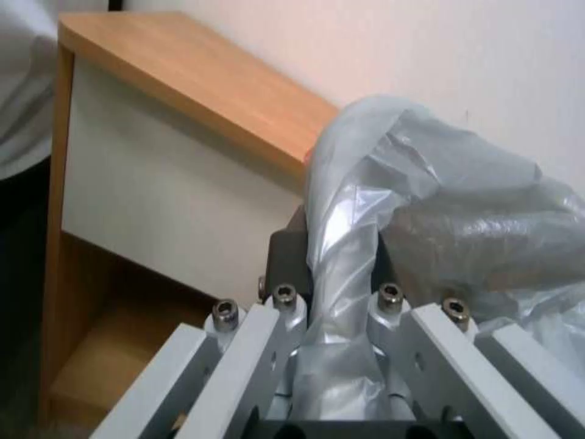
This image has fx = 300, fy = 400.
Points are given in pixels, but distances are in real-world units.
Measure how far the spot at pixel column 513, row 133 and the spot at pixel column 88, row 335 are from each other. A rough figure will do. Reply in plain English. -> 84 cm or so.
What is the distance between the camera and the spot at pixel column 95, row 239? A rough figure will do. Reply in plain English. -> Looks like 32 cm.
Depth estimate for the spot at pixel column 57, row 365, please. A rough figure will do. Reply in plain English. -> Its depth is about 41 cm.
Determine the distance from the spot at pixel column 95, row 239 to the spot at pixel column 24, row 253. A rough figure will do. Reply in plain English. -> That's roughly 25 cm.
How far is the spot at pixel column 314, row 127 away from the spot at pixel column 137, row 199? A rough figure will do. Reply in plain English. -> Best guess: 22 cm.
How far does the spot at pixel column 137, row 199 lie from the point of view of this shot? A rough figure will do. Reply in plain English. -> 30 cm, roughly.
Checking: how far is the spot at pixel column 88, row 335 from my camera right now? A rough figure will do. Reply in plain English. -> I'd estimate 48 cm.
